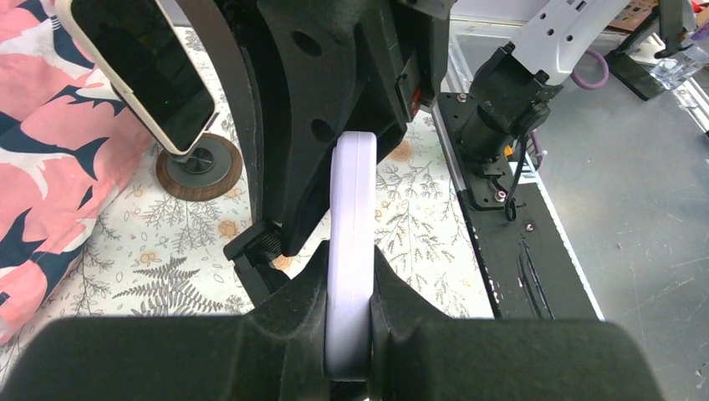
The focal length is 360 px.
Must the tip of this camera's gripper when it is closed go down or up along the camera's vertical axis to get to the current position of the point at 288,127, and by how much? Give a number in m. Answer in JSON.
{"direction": "up", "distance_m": 0.048}

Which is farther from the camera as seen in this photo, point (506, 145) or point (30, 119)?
point (506, 145)

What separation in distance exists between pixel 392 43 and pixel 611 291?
475mm

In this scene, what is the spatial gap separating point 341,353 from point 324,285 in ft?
0.060

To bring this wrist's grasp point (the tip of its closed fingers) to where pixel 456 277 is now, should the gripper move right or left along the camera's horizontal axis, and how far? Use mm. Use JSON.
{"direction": "right", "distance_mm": 116}

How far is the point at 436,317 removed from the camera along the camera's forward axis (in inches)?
2.96

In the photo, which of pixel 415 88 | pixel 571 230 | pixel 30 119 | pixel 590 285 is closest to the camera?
pixel 415 88

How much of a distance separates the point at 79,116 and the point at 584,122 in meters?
0.693

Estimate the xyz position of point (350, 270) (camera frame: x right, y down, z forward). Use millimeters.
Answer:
(-1, 17, 93)

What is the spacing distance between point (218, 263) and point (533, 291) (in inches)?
13.87

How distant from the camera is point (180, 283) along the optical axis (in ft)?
1.155

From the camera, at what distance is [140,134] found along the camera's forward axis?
394mm

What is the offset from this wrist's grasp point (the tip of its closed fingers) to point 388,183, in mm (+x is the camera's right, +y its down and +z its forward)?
(43, -45, 308)

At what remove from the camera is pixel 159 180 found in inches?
15.74

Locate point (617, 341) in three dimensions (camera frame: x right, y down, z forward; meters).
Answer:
(0.025, 0.013, 0.033)

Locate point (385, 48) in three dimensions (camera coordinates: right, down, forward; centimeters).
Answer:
(0.8, -4.1, 9.4)

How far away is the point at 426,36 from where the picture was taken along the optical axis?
0.352ft

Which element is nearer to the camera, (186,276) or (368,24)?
(368,24)

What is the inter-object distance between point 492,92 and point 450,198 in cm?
13.8

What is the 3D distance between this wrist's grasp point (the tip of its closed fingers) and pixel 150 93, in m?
0.252

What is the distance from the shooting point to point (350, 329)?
0.089m

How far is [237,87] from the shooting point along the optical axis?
11.8 centimetres

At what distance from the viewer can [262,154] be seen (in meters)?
0.134

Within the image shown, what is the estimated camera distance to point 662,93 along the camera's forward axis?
671 mm

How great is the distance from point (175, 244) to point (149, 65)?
0.175m

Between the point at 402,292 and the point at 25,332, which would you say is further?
the point at 25,332

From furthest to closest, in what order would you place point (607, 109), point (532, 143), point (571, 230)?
point (607, 109)
point (532, 143)
point (571, 230)
